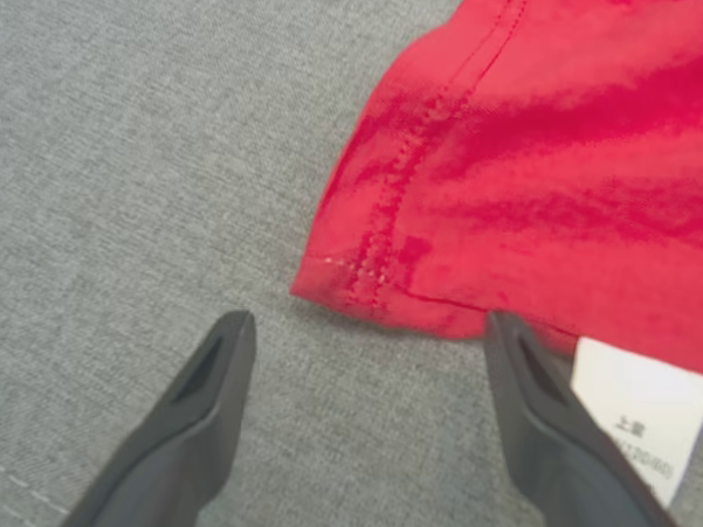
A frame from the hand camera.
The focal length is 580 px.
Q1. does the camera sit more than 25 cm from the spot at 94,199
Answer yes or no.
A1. No.

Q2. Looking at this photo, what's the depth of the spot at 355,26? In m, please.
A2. 0.166 m.

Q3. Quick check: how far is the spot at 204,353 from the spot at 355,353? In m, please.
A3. 0.038 m.

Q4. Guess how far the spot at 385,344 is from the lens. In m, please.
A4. 0.123 m.

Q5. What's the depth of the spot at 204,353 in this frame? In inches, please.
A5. 3.7 in.

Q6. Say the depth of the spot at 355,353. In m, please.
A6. 0.122 m.

